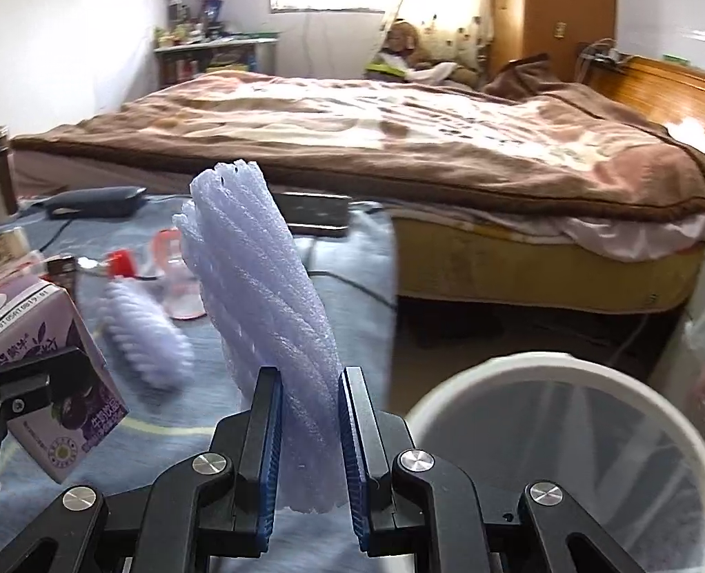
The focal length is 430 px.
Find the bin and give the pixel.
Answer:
[680, 419]

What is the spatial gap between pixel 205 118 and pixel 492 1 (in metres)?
2.148

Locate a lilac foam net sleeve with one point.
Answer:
(265, 323)

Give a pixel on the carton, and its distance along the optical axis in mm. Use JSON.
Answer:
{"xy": [70, 415], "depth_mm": 134}

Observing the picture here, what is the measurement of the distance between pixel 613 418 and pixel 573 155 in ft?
3.380

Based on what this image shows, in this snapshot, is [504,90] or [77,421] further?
[504,90]

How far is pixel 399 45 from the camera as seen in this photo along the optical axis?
2.375m

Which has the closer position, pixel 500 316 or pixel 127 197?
pixel 127 197

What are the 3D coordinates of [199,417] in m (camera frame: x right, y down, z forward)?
(-0.090, 0.079, 0.234)

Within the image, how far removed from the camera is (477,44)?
2371 millimetres

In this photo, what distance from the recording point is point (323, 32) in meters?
2.510

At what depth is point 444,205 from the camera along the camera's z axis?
77.9cm

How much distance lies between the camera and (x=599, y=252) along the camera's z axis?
741 mm

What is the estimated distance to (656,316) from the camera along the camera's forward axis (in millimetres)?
828

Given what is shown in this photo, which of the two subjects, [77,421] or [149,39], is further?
[149,39]

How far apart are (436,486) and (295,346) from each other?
0.060 meters

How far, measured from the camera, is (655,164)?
806 millimetres

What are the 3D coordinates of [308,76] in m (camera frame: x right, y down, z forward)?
(-0.277, -1.446, 2.669)

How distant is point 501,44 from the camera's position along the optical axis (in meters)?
2.138

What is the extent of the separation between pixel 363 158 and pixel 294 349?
2.437 ft
